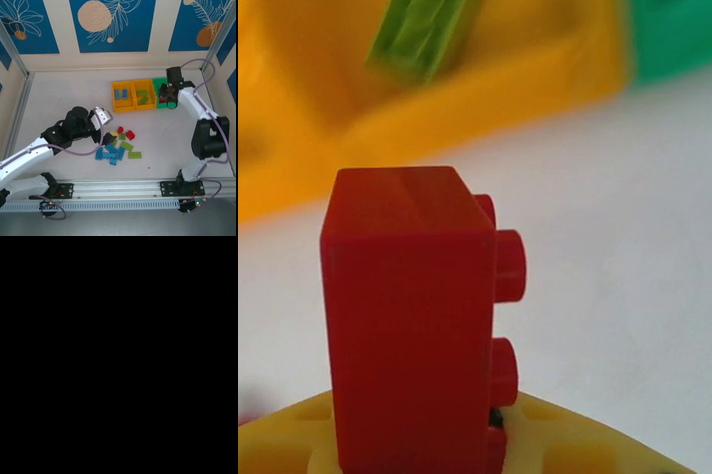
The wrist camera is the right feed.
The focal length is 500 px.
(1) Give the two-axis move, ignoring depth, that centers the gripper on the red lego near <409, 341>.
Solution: left 2 mm, up 36 mm
